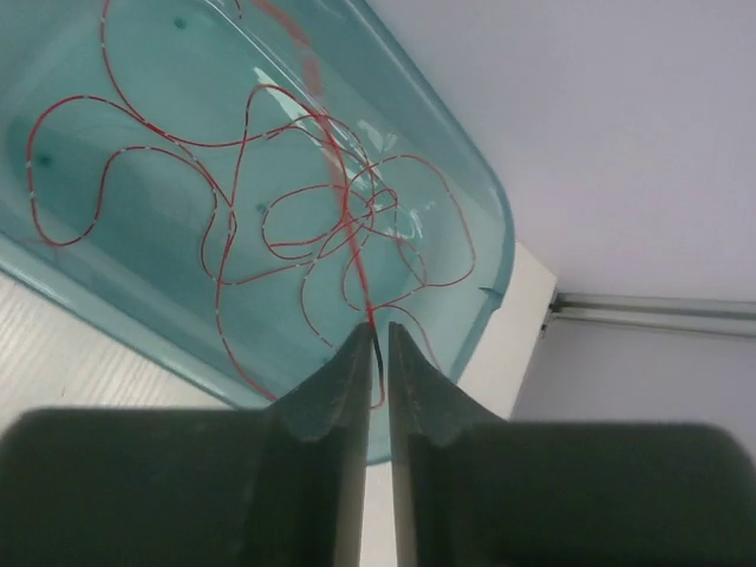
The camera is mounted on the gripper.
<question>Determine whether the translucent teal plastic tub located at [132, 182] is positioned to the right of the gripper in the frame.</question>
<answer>No.</answer>
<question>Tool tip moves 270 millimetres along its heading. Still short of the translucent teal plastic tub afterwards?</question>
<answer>No.</answer>
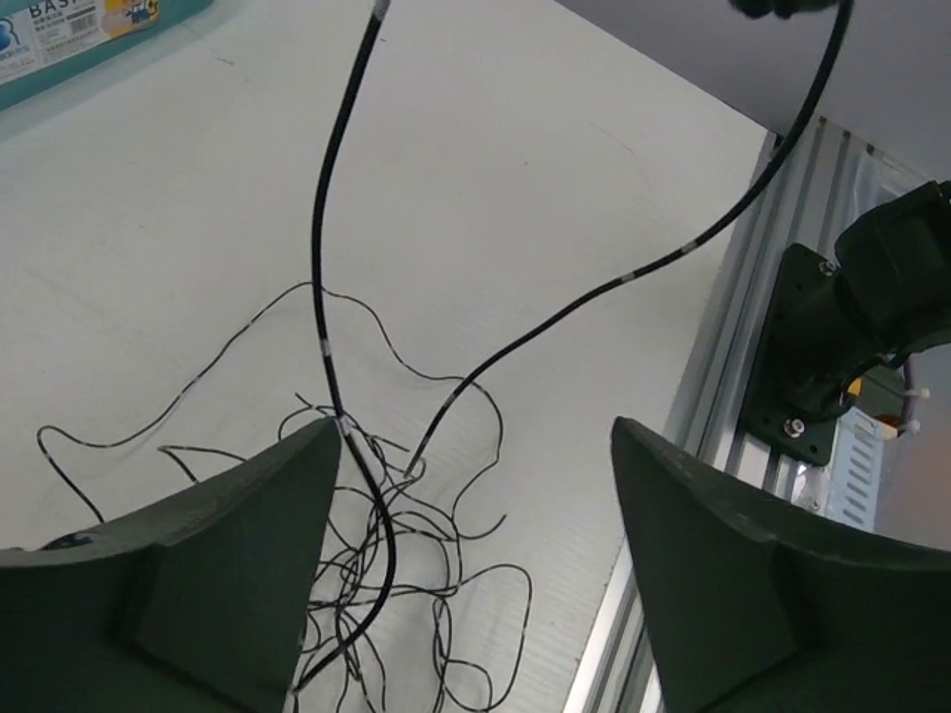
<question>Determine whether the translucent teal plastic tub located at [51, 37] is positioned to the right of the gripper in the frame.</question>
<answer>No.</answer>
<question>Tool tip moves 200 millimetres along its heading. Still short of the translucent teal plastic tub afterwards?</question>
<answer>Yes.</answer>
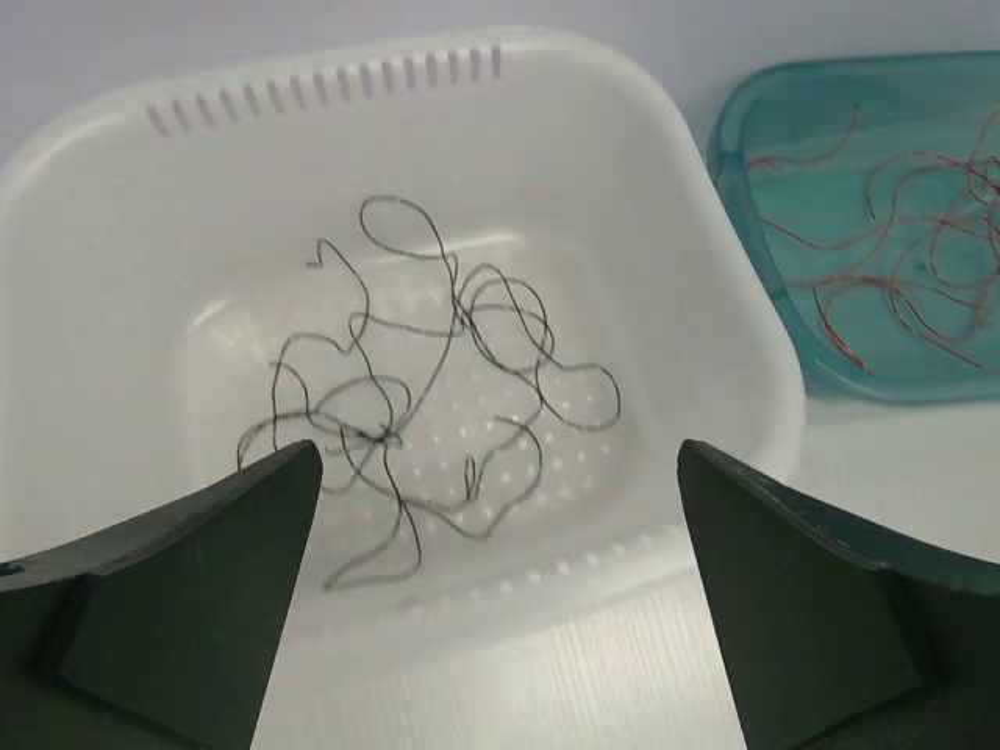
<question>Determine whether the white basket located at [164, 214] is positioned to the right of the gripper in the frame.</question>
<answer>No.</answer>
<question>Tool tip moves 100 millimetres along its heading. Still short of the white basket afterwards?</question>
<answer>Yes.</answer>
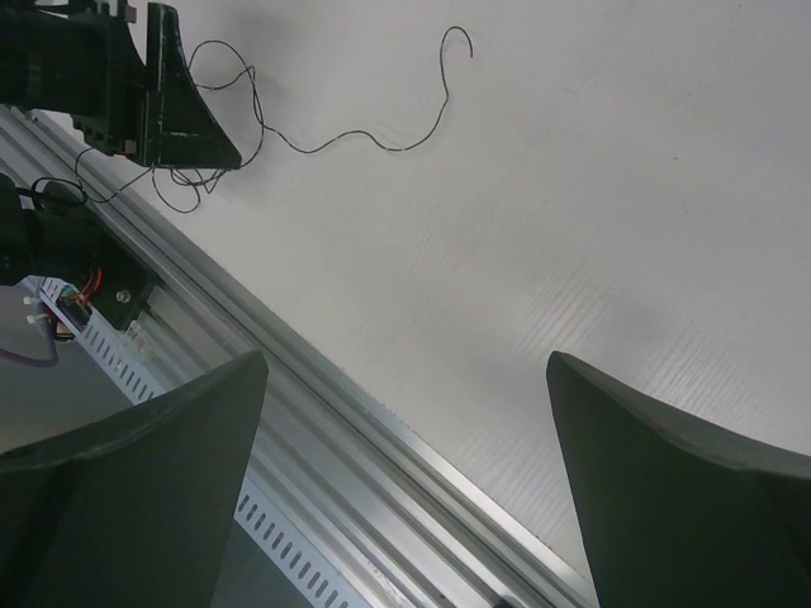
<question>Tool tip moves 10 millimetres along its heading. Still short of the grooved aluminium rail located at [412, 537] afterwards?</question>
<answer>Yes.</answer>
